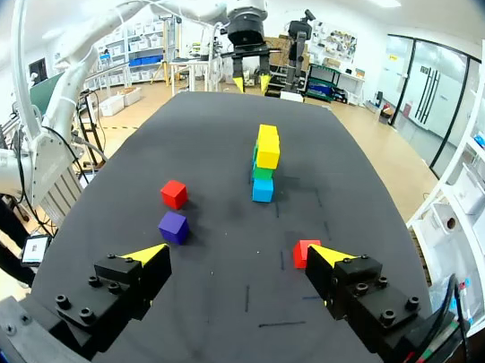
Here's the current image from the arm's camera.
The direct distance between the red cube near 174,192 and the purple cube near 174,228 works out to 6.6 centimetres.
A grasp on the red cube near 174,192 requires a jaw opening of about 4.0 centimetres.
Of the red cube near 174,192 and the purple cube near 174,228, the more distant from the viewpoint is the red cube.
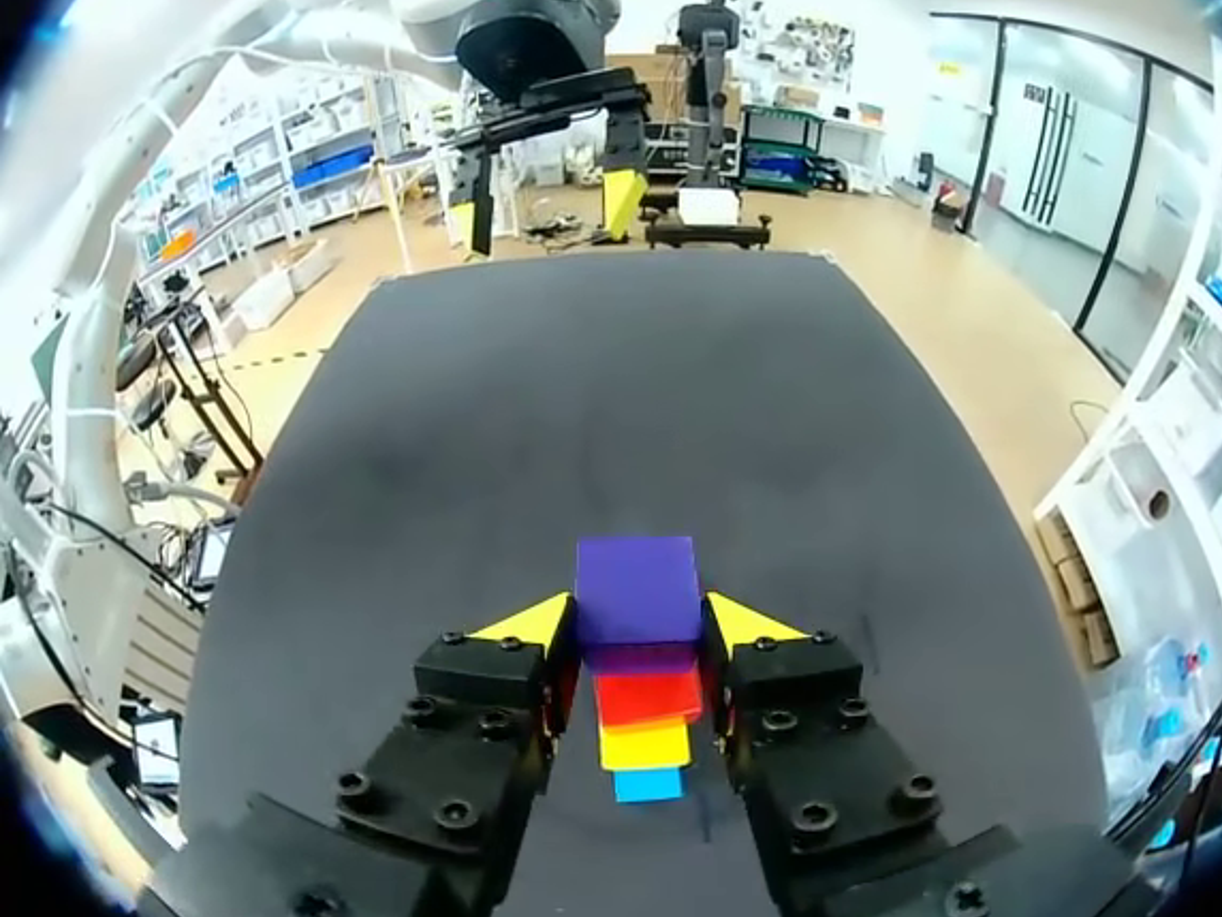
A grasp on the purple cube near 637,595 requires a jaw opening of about 2.9 centimetres.
